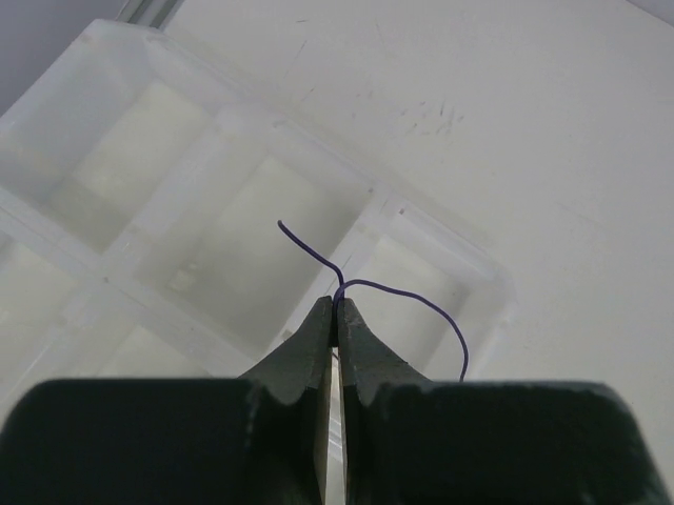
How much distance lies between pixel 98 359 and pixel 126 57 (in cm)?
23.3

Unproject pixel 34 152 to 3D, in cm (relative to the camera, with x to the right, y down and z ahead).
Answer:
(-21.8, -7.7, 29.2)

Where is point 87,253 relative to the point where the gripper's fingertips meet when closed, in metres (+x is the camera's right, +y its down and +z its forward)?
(-0.158, -0.021, 0.110)

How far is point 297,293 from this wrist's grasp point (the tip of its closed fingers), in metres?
0.199

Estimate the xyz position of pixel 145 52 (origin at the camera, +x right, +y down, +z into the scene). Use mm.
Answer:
(-157, -168, 331)

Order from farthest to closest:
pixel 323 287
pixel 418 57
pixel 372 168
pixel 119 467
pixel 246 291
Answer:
1. pixel 418 57
2. pixel 372 168
3. pixel 246 291
4. pixel 323 287
5. pixel 119 467

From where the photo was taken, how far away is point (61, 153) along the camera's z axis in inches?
12.39

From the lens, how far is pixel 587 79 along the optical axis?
0.424m

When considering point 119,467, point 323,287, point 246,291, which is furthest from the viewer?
point 246,291

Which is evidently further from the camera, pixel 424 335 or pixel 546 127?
pixel 546 127

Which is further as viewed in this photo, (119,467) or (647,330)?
(647,330)

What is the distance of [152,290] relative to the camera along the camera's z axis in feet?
0.856

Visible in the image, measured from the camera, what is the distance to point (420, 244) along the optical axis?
13.62 inches

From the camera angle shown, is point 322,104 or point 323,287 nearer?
point 323,287

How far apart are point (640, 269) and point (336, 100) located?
33.2 cm

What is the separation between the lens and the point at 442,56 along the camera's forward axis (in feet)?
1.334

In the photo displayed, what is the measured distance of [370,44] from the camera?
0.399m

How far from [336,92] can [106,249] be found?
0.797ft

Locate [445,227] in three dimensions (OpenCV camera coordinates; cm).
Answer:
(8.7, -2.6, 33.9)

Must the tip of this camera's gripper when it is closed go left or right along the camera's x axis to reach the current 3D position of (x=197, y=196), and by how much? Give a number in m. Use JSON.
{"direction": "left", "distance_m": 0.096}

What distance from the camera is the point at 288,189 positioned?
0.359m

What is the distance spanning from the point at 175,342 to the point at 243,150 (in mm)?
149

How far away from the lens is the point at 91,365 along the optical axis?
0.995 feet

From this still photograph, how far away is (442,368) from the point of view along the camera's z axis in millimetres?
351

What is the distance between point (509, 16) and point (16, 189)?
47.6 centimetres

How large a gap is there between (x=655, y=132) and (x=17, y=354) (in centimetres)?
61.9

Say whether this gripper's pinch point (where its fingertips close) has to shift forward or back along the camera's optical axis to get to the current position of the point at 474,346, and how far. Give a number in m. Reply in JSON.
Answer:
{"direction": "forward", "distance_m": 0.151}
